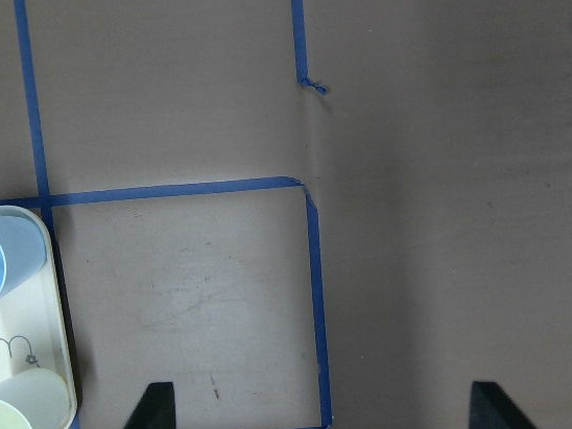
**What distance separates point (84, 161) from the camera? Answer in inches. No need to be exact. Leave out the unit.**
17

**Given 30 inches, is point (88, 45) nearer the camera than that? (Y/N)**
Y

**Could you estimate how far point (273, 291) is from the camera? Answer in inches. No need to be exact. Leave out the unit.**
17

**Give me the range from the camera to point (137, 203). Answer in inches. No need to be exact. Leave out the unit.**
17

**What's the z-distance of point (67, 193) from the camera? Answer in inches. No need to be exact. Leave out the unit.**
17

